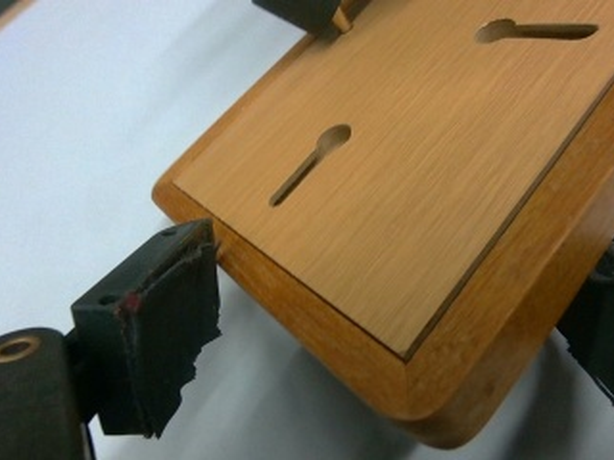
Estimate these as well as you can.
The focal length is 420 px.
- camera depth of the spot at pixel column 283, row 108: 115 mm
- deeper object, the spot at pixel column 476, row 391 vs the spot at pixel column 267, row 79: The spot at pixel column 267, row 79
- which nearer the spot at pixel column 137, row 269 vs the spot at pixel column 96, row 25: The spot at pixel column 137, row 269
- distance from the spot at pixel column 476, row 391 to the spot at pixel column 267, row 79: 106 mm
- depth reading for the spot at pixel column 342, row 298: 71 mm
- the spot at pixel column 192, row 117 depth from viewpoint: 186 mm
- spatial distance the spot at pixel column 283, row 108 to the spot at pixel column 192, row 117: 84 mm
